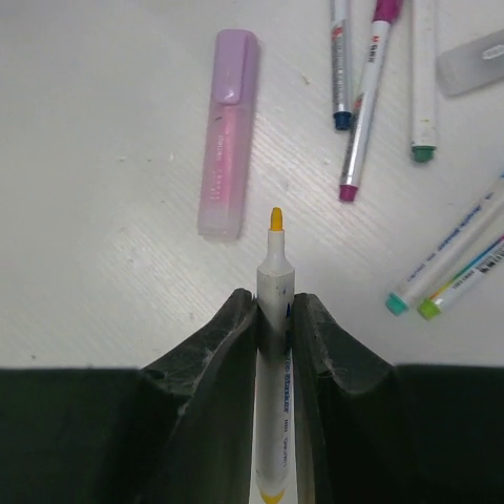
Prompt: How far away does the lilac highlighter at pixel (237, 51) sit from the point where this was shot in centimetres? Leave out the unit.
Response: 22.3

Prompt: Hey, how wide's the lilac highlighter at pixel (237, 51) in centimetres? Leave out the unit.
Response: 2.4

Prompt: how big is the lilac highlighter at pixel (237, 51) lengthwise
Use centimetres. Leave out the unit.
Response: 11.5

